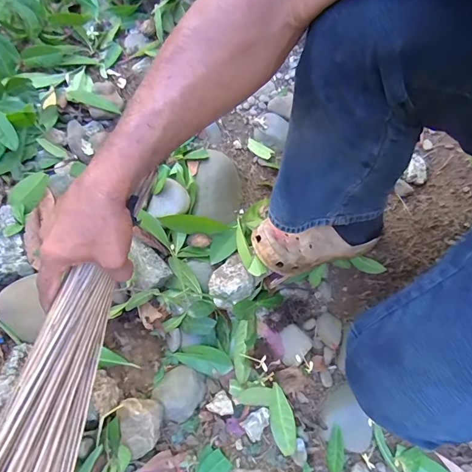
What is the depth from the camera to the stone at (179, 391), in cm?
53.7
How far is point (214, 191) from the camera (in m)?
0.647
